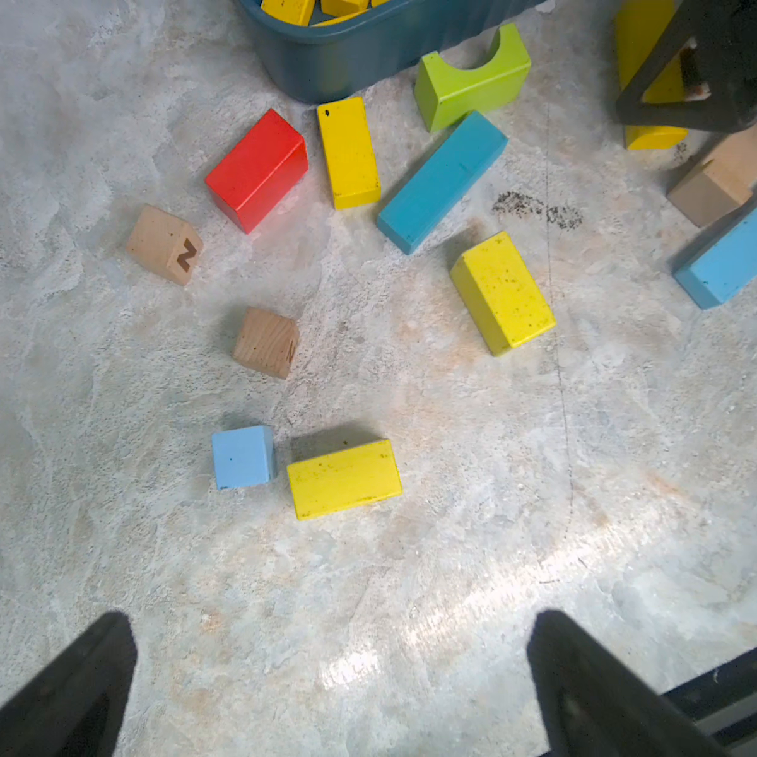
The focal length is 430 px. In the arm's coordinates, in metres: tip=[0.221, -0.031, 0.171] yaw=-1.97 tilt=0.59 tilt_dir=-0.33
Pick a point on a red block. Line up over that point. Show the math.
Red block: at (258, 170)
Going straight down, the gripper lands at: (344, 516)
Gap right in the picture ≈ -0.048 m
Gap up in the picture ≈ 0.184 m
Picture right, in the arm's axes = (cos(yaw), sin(yaw)) = (cos(-1.97), sin(-1.97)) = (-0.389, -0.921)
Picture up, in the arm's axes = (-sin(yaw), cos(yaw)) = (0.921, -0.389)
Move = gap right × picture right + gap up × picture up = -0.048 × (-0.389, -0.921) + 0.184 × (0.921, -0.389) = (0.188, -0.027) m
Target = tip + move = (0.221, -0.031) + (0.188, -0.027) = (0.409, -0.058) m
Length of the move = √(0.188² + (-0.027)²) = 0.190 m
Already lined up (within 0.02 m)? 0.190 ≥ 0.02, so no
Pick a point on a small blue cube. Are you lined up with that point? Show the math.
Small blue cube: at (243, 458)
Going straight down, the gripper lands at: (344, 516)
Gap right in the picture ≈ -0.055 m
Gap up in the picture ≈ 0.029 m
Picture right, in the arm's axes = (cos(yaw), sin(yaw)) = (cos(-1.97), sin(-1.97)) = (-0.389, -0.921)
Picture up, in the arm's axes = (-sin(yaw), cos(yaw)) = (0.921, -0.389)
Move = gap right × picture right + gap up × picture up = -0.055 × (-0.389, -0.921) + 0.029 × (0.921, -0.389) = (0.048, 0.039) m
Target = tip + move = (0.221, -0.031) + (0.048, 0.039) = (0.269, 0.008) m
Length of the move = √(0.048² + 0.039²) = 0.062 m
Lined up (within 0.02 m)? 0.062 ≥ 0.02, so no
